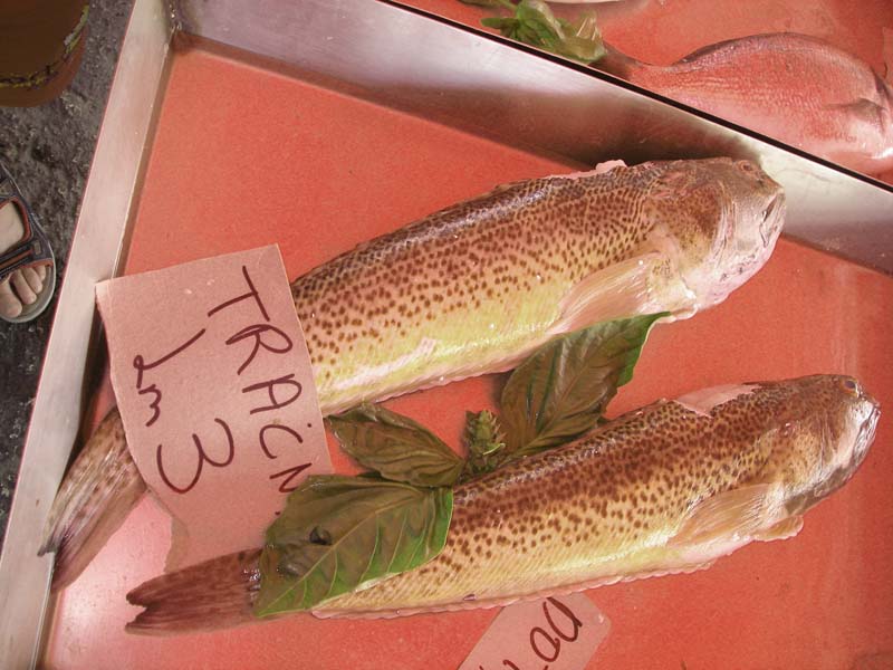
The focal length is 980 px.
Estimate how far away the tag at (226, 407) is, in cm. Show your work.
Edge pixels: (185, 262), (256, 545)
Physical span ≈ 12.7 cm
Span in the image = √((256 - 185)² + (545 - 262)²) = 292 px
Depth = focal length × physical span / span in the image = 980 × 12.7 / 292 = 42.6 cm
